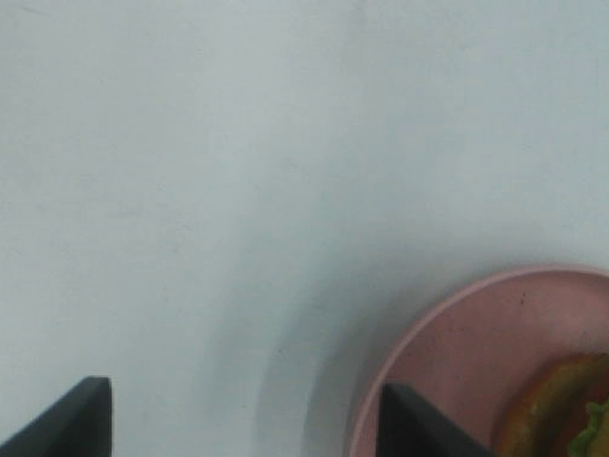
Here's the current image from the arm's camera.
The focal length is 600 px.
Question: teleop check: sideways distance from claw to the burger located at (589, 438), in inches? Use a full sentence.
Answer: For the fingers to line up with the burger located at (589, 438), the hand should shift 4.9 inches right.

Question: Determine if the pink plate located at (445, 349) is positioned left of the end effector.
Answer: no

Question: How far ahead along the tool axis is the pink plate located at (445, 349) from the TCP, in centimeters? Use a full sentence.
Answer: Looking down the gripper's axis, the fingertips are behind the pink plate located at (445, 349) by 12.3 centimeters.

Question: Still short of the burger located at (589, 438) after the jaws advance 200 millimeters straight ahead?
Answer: no

